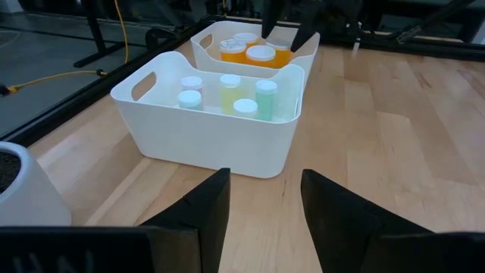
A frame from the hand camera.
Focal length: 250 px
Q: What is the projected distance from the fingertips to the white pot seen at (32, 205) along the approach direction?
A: 0.049m or so.
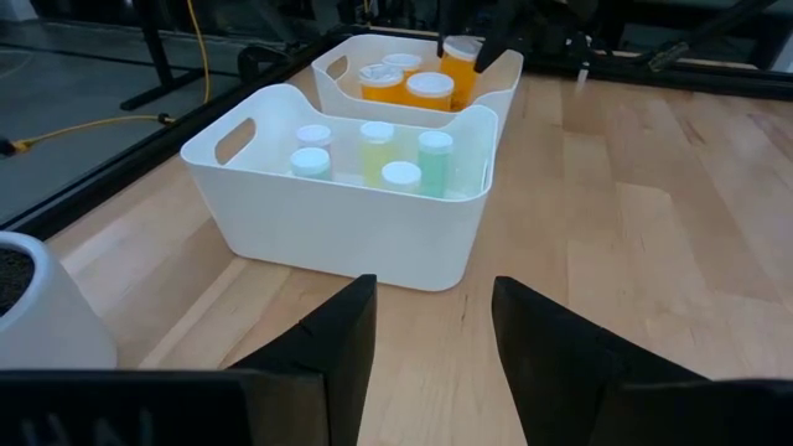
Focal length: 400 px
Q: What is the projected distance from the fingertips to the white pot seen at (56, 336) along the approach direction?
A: 0.049m or so.
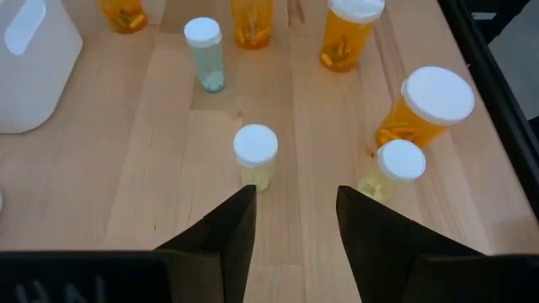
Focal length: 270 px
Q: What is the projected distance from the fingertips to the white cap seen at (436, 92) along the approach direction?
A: 0.090m or so.
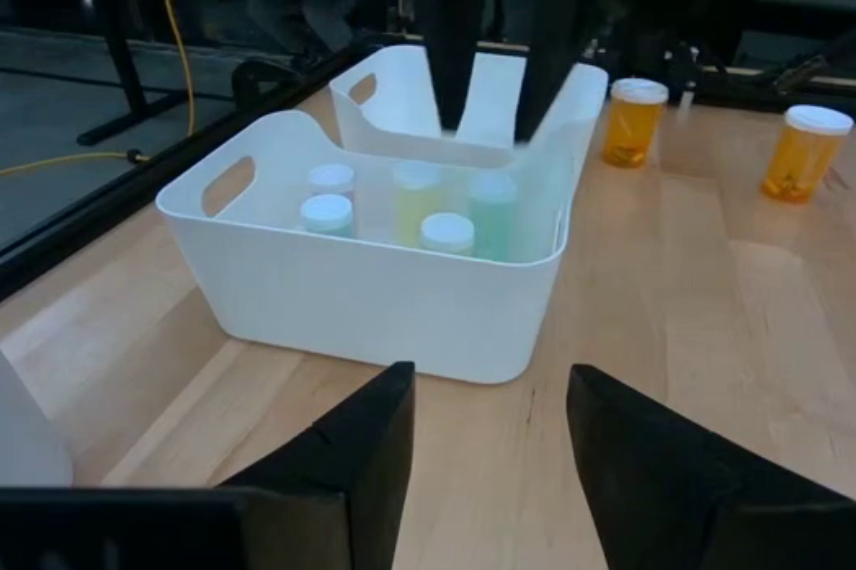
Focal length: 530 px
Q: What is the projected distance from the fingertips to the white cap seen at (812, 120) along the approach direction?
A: 0.325m or so.
